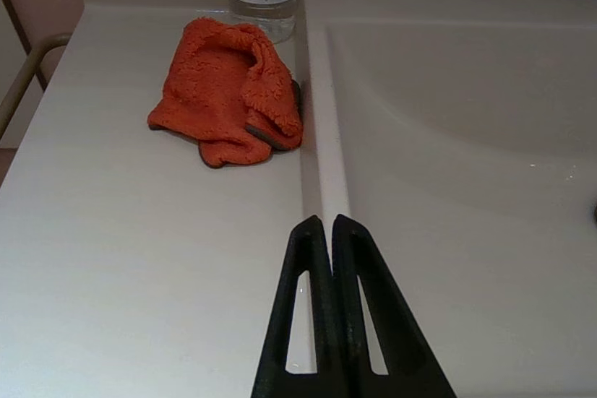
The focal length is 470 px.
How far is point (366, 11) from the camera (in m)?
0.41
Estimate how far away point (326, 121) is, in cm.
31.5
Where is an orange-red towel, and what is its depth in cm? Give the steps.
Pixel: (229, 104)
Edges: (209, 165), (264, 34)
Apparent size = √((264 - 209)² + (165 - 34)²) = 142 px
Physical size ≈ 10.5 cm
Distance from the camera = focal length · physical size / apparent size = 470 · 10.5 / 142 = 34.8 cm
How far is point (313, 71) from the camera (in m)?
0.35
